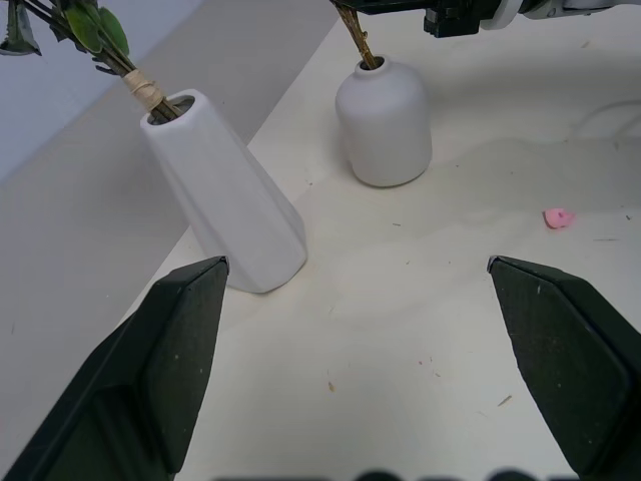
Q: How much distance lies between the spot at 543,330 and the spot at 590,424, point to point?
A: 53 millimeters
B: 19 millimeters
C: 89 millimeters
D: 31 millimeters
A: B
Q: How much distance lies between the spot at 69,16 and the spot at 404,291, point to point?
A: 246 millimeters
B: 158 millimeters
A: A
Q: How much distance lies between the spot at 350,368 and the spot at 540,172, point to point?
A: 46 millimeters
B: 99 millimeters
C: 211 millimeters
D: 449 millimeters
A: C
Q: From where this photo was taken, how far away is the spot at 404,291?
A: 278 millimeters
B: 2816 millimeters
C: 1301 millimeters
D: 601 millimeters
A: A
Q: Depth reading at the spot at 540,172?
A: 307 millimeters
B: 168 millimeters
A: A
